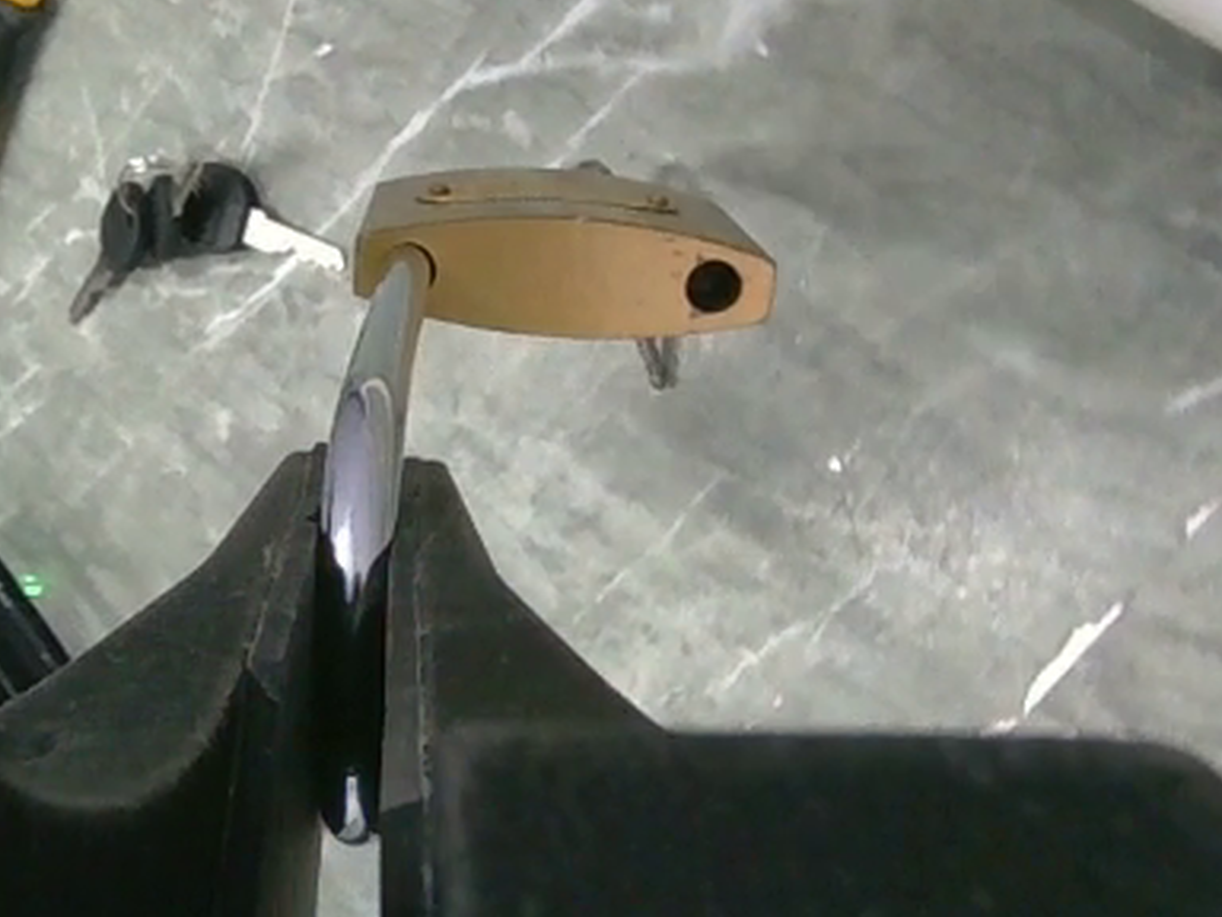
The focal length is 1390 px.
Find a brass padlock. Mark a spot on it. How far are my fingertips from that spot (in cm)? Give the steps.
Where the fingertips would meet: at (365, 486), depth: about 14.9 cm
Brass padlock: at (568, 253), depth: about 18.7 cm
Ahead = object depth - fingertip depth = 18.7 - 14.9 = 3.8 cm
Right of the fingertips: about 2.6 cm
Down from the fingertips: about -2.7 cm
Distance = sqrt(ahead^2 + right^2 + down^2) = sqrt(3.8^2 + 2.6^2 + (-2.7)^2) = 5.3 cm
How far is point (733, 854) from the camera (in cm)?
3.1
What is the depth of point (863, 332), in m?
0.25
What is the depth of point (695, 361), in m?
0.27
